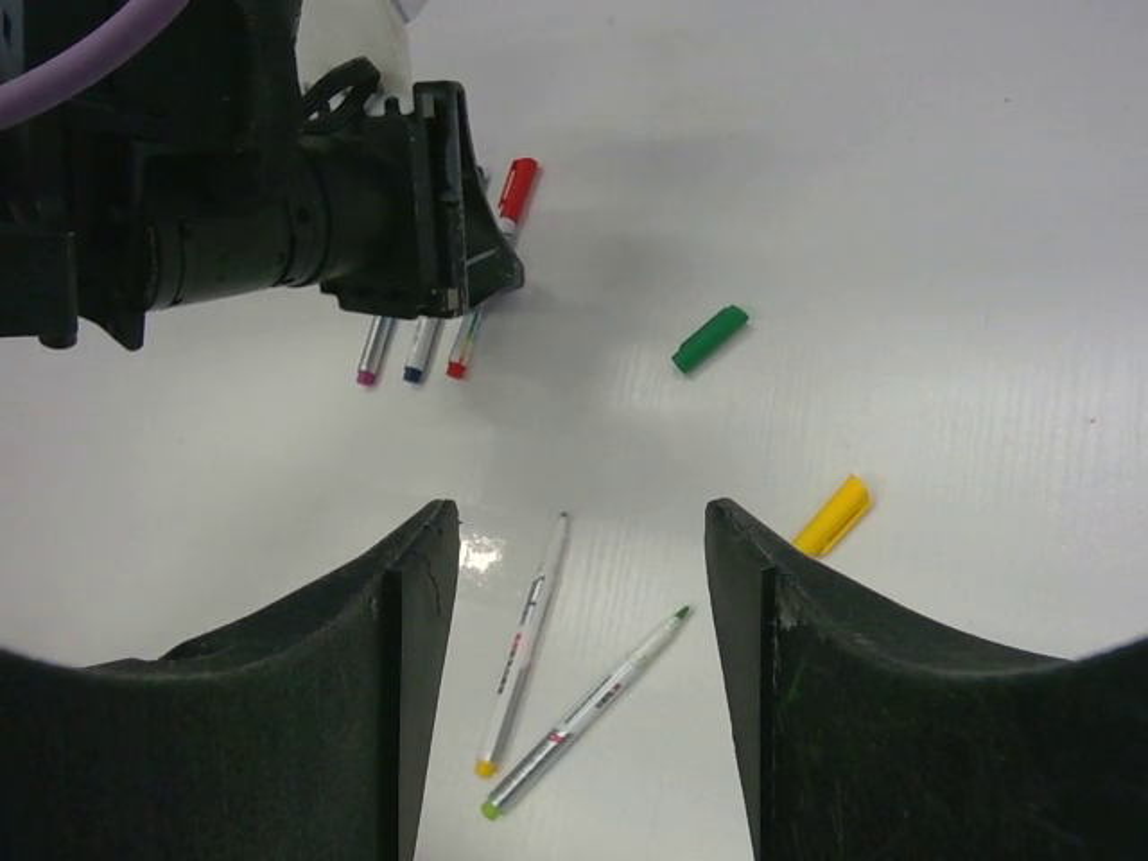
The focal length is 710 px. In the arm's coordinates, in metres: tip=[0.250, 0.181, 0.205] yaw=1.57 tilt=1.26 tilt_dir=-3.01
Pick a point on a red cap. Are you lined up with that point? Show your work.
Red cap: at (524, 171)
Spot straight below the gripper: (740, 606)
Error right in the picture ≈ -0.105 m
Error up in the picture ≈ 0.255 m
Picture right, in the arm's axes = (cos(yaw), sin(yaw)) = (cos(1.57), sin(1.57)) = (0.001, 1.000)
Picture up, in the arm's axes = (-sin(yaw), cos(yaw)) = (-1.000, 0.001)
Move = error right · picture right + error up · picture up = -0.105 · (0.001, 1.000) + 0.255 · (-1.000, 0.001) = (-0.255, -0.105) m
Target = tip + move = (0.250, 0.181) + (-0.255, -0.105) = (-0.005, 0.076) m
Length of the move = √((-0.255)² + (-0.105)²) = 0.276 m
Lined up (within 0.02 m)? 0.276 ≥ 0.02, so no
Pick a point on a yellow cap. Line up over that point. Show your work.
Yellow cap: at (851, 501)
Spot straight below the gripper: (740, 606)
Error right in the picture ≈ 0.052 m
Error up in the picture ≈ 0.041 m
Picture right, in the arm's axes = (cos(yaw), sin(yaw)) = (cos(1.57), sin(1.57)) = (0.001, 1.000)
Picture up, in the arm's axes = (-sin(yaw), cos(yaw)) = (-1.000, 0.001)
Move = error right · picture right + error up · picture up = 0.052 · (0.001, 1.000) + 0.041 · (-1.000, 0.001) = (-0.041, 0.052) m
Target = tip + move = (0.250, 0.181) + (-0.041, 0.052) = (0.209, 0.233) m
Length of the move = √((-0.041)² + 0.052²) = 0.066 m
Lined up before moving (within 0.02 m)? 0.066 ≥ 0.02, so no
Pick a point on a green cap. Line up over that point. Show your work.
Green cap: at (730, 318)
Spot straight below the gripper: (740, 606)
Error right in the picture ≈ 0.007 m
Error up in the picture ≈ 0.137 m
Picture right, in the arm's axes = (cos(yaw), sin(yaw)) = (cos(1.57), sin(1.57)) = (0.001, 1.000)
Picture up, in the arm's axes = (-sin(yaw), cos(yaw)) = (-1.000, 0.001)
Move = error right · picture right + error up · picture up = 0.007 · (0.001, 1.000) + 0.137 · (-1.000, 0.001) = (-0.137, 0.007) m
Target = tip + move = (0.250, 0.181) + (-0.137, 0.007) = (0.113, 0.188) m
Length of the move = √((-0.137)² + 0.007²) = 0.137 m
Lined up before moving (within 0.02 m)? 0.137 ≥ 0.02, so no
